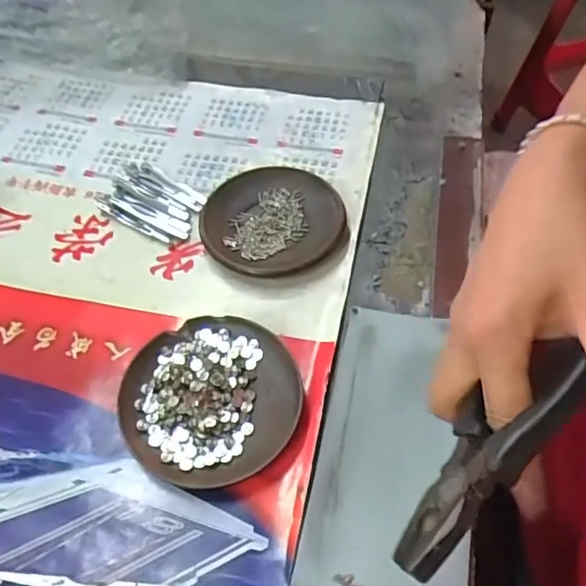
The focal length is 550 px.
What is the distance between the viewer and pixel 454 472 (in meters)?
0.24

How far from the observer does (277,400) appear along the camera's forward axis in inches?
14.19

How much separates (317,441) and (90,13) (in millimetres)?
526

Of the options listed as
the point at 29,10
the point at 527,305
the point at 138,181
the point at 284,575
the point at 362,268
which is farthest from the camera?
the point at 29,10

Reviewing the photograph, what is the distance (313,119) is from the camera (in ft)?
1.79

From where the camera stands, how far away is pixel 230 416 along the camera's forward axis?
356 mm

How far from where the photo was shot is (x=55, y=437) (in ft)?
1.19

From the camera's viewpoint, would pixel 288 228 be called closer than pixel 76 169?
Yes

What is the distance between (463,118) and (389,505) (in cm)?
38.1

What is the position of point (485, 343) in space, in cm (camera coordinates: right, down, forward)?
(8.5, 2.2, 24.3)

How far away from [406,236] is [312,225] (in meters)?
0.08

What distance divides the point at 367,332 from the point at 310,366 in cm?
4.7

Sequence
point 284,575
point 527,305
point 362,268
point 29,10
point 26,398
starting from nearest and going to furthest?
point 527,305 < point 284,575 < point 26,398 < point 362,268 < point 29,10

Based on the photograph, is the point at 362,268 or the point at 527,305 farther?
the point at 362,268

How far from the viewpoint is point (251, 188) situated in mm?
475

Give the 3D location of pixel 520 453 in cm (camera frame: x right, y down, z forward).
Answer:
(9.4, 6.6, 22.8)

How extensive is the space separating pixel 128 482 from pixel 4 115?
421 millimetres

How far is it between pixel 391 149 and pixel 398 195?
58mm

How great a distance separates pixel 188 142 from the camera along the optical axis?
0.53 m

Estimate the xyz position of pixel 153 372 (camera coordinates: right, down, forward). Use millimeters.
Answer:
(-95, 54, 376)

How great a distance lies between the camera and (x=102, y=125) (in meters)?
0.56

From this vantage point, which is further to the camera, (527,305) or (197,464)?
(197,464)

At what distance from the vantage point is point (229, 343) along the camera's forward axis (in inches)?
15.05
